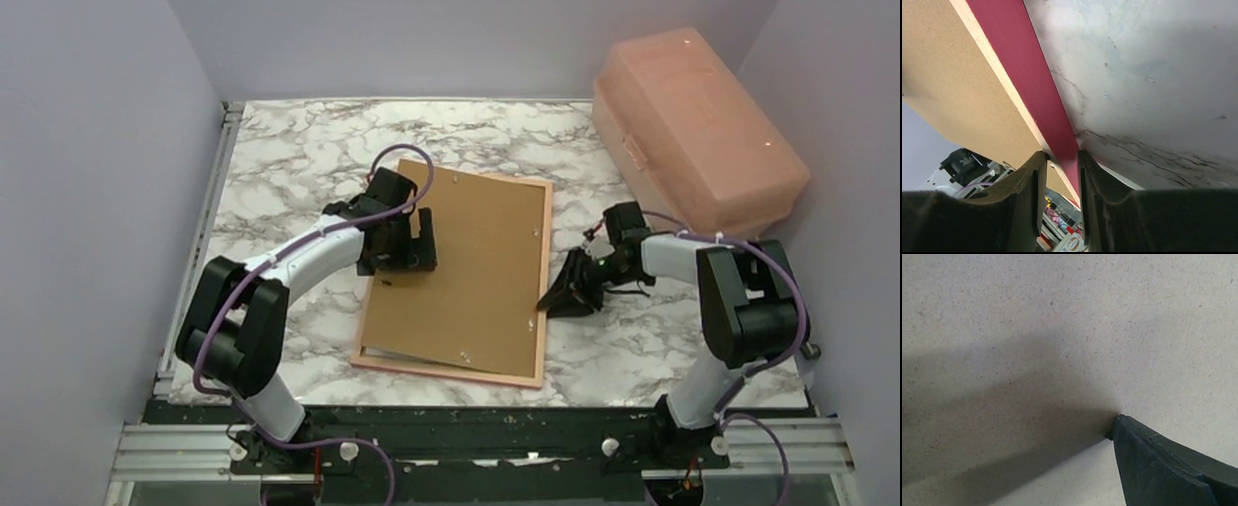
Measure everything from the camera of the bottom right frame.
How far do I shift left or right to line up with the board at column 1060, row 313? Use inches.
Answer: right: 0.6 in
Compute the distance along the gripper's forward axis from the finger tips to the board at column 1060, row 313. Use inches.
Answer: 0.4 in
